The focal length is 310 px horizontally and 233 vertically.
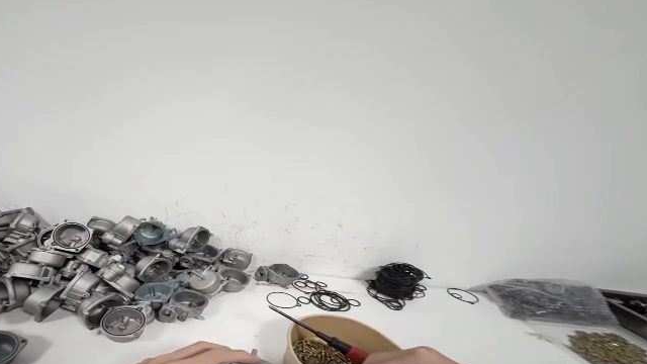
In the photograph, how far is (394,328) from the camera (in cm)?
53.7

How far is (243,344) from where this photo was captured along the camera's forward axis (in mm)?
374

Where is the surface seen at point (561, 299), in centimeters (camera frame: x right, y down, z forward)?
(41.6, 29.6, 71.9)

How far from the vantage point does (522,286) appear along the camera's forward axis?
74.9 cm

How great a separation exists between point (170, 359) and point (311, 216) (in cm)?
41.3

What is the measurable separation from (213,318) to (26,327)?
0.255m

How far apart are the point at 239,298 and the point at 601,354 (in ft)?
1.961

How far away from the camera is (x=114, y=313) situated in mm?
316

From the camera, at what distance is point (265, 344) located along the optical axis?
388mm

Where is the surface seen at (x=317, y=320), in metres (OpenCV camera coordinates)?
(-0.003, 0.246, 0.413)

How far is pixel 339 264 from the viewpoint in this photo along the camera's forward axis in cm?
65.7

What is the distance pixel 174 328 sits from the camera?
35.2cm

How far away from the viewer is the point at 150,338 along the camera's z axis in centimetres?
32.3

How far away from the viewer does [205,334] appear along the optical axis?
36.6 centimetres

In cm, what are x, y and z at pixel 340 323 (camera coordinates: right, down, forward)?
(2.7, 25.4, 42.7)

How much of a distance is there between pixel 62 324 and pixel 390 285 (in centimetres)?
55.4

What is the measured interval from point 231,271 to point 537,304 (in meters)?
0.569

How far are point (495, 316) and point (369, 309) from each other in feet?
0.846
